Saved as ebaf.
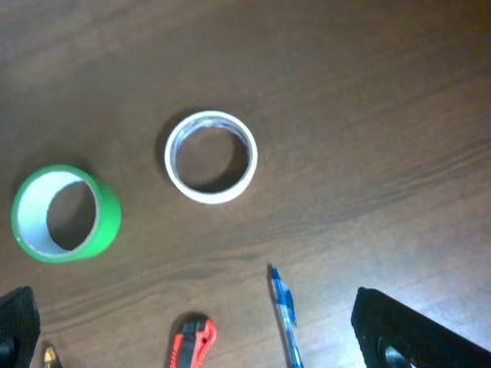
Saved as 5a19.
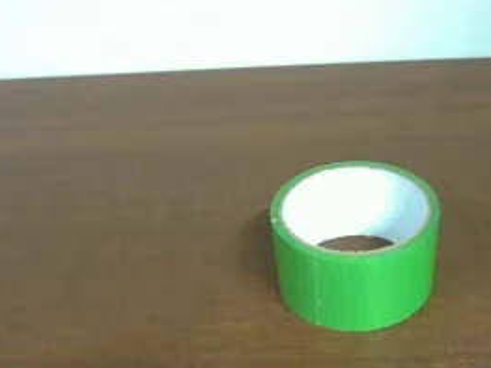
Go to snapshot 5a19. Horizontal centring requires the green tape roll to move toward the left.
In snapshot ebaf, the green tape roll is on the left.
